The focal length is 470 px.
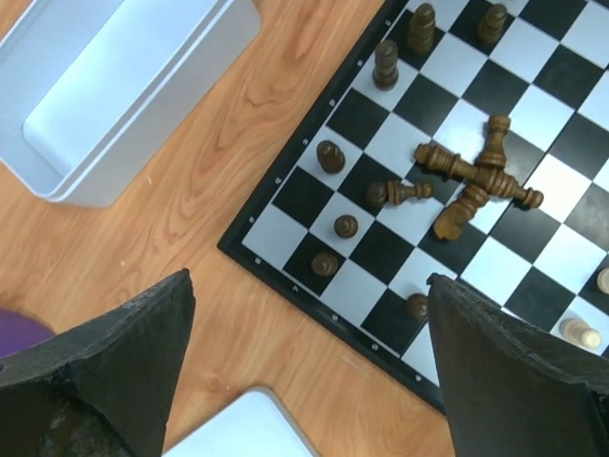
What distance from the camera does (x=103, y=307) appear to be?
1.149 feet

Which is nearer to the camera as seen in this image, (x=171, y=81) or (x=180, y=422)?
(x=171, y=81)

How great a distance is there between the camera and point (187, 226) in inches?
13.47

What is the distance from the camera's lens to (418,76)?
304 millimetres

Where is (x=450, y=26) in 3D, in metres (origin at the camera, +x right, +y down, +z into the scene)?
(0.095, -0.132, 0.302)

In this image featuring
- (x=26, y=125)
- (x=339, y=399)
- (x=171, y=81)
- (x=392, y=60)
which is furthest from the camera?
(x=26, y=125)

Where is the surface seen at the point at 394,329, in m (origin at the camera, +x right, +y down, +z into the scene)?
(0.058, 0.065, 0.299)

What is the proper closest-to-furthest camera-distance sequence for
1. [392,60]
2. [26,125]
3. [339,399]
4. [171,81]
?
[392,60] → [171,81] → [339,399] → [26,125]

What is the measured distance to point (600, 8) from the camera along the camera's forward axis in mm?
287

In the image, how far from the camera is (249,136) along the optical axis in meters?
0.34

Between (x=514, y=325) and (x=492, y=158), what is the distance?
20.0 centimetres

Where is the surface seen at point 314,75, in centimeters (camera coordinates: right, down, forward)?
(0.7, -10.9, 33.2)

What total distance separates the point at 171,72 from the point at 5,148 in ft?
0.43

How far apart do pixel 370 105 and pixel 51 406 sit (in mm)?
275

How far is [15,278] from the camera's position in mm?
363

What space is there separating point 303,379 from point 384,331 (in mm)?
69

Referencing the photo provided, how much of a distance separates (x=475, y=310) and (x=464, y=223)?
19.6cm

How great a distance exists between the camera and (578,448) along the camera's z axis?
6.6 cm

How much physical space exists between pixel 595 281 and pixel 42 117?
0.41 m

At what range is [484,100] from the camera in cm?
29.6

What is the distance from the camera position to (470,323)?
0.11 metres

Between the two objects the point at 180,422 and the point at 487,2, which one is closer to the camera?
the point at 487,2

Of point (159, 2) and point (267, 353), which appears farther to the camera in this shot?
point (159, 2)
